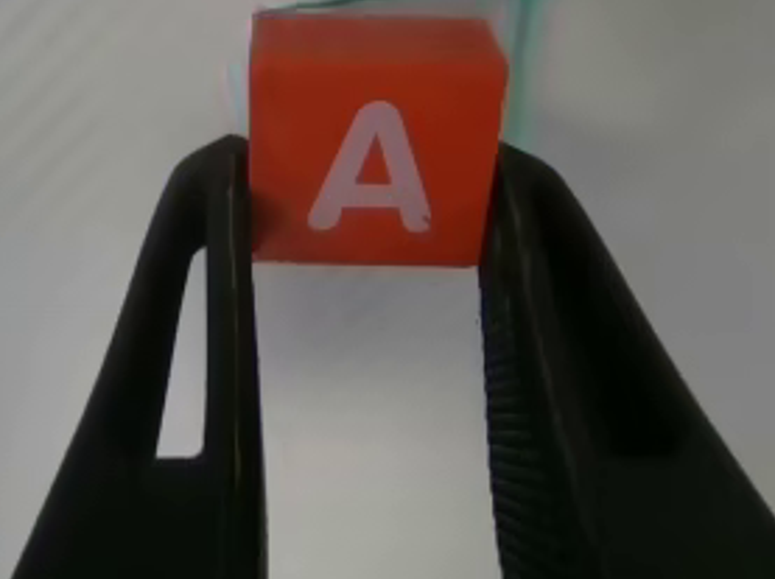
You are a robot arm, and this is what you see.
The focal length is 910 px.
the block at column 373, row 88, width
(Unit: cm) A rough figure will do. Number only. 3
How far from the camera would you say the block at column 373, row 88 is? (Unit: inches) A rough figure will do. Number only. 4
